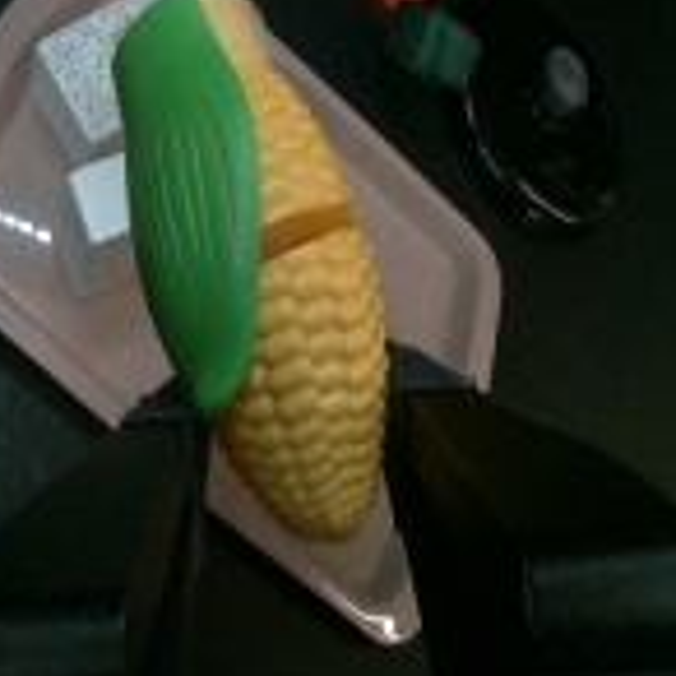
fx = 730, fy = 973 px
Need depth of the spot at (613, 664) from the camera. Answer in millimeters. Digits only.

76

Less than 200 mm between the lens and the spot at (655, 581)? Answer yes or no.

yes

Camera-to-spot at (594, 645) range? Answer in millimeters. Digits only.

76

